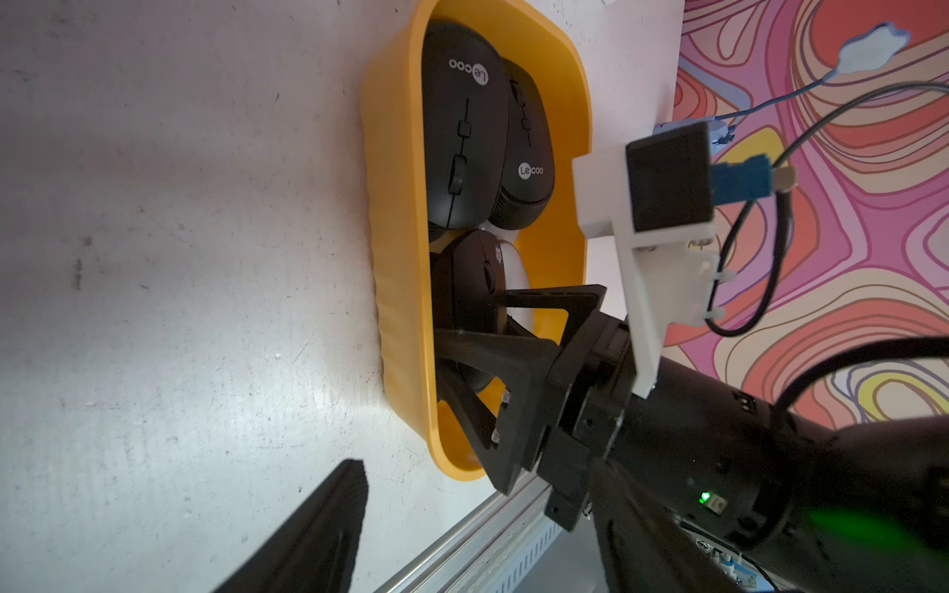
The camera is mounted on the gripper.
[request] remaining gripper advance to the black mouse at (466, 91), in m?
[reply] Approx. 0.115 m
[request] lateral delta fingertips to the black mouse at (466, 91)
Give it in m.
[reply] 0.004 m to the left
[request] Up or down from the gripper's aim in the wrist cam: how far to the black mouse at (466, 91), in m?
[reply] 0.096 m up
